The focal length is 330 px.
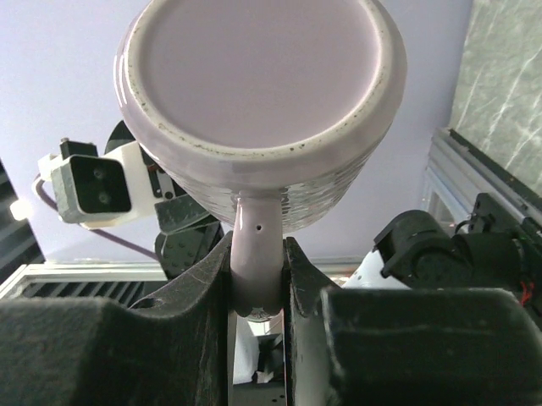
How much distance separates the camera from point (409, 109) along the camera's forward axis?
578 millimetres

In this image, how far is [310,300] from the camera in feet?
0.249

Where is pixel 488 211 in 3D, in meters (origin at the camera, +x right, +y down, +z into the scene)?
(0.268, 0.013, 0.420)

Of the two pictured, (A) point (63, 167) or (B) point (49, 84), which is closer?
(A) point (63, 167)

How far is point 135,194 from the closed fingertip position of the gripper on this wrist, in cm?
14.0

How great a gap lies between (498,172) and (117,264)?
0.769 meters

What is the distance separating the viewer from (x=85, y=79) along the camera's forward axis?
0.576 metres

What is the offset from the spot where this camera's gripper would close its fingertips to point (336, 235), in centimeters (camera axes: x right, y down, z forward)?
(13.2, 5.9, 57.5)

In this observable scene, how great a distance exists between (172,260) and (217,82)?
0.971 ft

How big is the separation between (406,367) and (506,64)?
0.479 meters

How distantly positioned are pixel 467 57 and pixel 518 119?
15.7 centimetres

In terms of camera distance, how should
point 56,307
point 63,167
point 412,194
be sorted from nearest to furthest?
point 56,307
point 63,167
point 412,194

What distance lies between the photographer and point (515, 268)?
0.333 metres

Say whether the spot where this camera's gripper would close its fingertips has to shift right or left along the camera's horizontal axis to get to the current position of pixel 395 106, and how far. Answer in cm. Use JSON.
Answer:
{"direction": "right", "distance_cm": 4.2}

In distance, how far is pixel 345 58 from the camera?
0.111 m

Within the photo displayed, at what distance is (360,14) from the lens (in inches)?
4.50

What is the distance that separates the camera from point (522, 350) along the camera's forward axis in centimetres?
3.0

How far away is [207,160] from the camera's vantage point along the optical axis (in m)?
0.102

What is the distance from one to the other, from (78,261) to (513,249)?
2.823 ft

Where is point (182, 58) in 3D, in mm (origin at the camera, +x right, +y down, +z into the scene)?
(-33, -50, 116)

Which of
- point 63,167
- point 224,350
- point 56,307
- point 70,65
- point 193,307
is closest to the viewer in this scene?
point 56,307

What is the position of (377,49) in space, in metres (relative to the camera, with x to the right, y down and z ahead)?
(0.033, -0.050, 0.110)

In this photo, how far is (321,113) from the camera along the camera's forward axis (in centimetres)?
10.7

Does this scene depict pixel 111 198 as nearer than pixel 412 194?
Yes

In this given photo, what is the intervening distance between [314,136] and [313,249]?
0.662 meters

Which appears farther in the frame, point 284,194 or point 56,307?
point 284,194

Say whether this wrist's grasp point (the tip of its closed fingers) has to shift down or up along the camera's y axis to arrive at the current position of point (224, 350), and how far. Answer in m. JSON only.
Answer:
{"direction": "down", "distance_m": 0.030}
